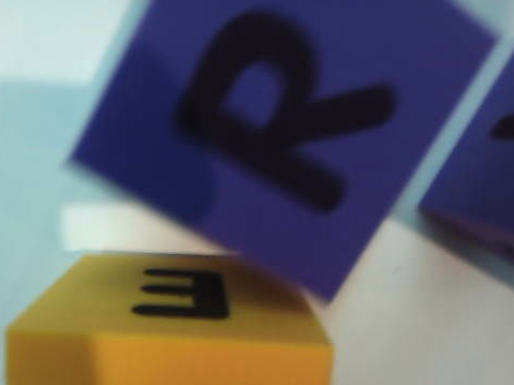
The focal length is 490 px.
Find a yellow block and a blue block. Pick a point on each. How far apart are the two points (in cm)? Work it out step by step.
Yellow block: pixel (170, 375), depth: about 7.0 cm
Blue block: pixel (274, 123), depth: about 7.1 cm
Gap in the image plane: about 4.0 cm
Depth gap = 7.1 - 7.0 = 0.1 cm
Total distance = sqrt(gap in the image plane^2 + depth gap^2) = sqrt(4.0^2 + 0.1^2) = 4.0 cm
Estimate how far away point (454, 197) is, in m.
0.124
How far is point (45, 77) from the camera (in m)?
0.113
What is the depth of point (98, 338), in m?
0.068
